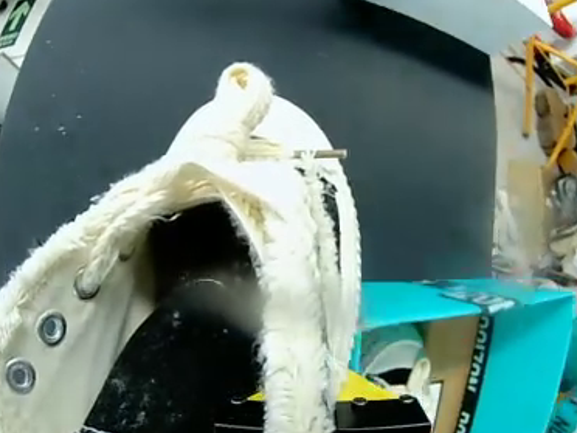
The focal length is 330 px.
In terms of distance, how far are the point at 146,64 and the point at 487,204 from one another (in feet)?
1.591

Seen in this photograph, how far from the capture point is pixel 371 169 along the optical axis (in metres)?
0.373

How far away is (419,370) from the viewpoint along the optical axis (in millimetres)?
300

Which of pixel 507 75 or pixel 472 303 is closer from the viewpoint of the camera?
pixel 472 303

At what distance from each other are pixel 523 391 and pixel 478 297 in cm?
19.3

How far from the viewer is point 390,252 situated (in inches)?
14.68

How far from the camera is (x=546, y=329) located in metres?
0.285

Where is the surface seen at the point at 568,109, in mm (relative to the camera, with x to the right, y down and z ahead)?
(1725, -753, 1433)

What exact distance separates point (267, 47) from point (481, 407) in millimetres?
556

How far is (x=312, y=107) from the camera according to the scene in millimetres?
361

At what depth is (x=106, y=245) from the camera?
0.081 meters

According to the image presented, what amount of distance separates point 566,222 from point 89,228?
5.557 ft

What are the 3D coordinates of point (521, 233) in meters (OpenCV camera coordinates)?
(1.114, 0.056, 1.287)

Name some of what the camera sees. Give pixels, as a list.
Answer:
- shoe (140,332)

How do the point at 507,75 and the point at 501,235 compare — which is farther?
the point at 507,75

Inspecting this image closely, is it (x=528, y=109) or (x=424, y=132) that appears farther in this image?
(x=528, y=109)

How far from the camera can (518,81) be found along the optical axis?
1.454m

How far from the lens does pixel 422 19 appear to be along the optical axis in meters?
0.402
